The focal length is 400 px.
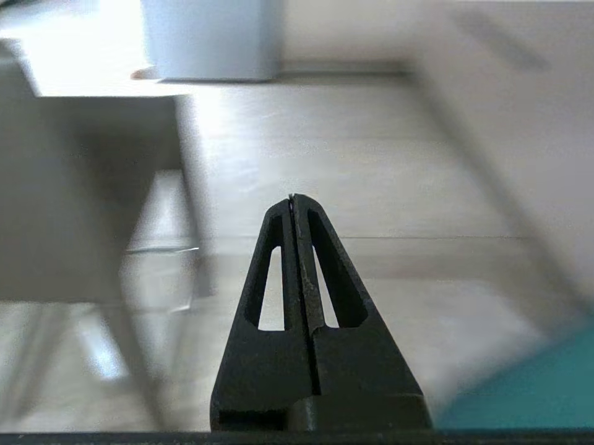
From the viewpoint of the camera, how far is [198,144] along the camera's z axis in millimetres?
1597

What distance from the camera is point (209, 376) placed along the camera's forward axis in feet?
2.948

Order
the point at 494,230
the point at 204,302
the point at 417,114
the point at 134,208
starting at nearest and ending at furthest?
the point at 134,208 < the point at 204,302 < the point at 494,230 < the point at 417,114

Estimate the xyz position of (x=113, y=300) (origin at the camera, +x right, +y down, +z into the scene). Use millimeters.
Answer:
(-195, 83, 406)

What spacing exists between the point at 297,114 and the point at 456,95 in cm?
65.7

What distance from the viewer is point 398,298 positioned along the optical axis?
3.672 feet

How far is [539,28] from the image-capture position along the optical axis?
1.130 meters

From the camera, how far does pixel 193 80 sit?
2002 millimetres

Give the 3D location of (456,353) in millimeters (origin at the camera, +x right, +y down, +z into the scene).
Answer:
(390, 322, 1012)

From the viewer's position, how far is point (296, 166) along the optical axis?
154.2cm

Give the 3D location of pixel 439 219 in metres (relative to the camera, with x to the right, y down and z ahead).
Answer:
(0.476, -0.011, 1.387)

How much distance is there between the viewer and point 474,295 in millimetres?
1163

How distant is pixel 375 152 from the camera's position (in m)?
1.654

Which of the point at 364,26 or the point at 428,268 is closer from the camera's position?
the point at 428,268

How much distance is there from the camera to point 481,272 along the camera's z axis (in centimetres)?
123.0

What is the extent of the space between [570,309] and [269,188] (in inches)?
37.52

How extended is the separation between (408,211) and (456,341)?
49.8cm

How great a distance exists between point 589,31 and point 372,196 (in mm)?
711

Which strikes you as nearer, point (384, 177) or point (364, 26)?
point (384, 177)

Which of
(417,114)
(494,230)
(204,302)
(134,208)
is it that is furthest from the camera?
(417,114)

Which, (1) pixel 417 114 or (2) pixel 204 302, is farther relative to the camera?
(1) pixel 417 114

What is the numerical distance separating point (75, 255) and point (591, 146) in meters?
1.095

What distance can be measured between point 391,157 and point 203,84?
1.028 meters
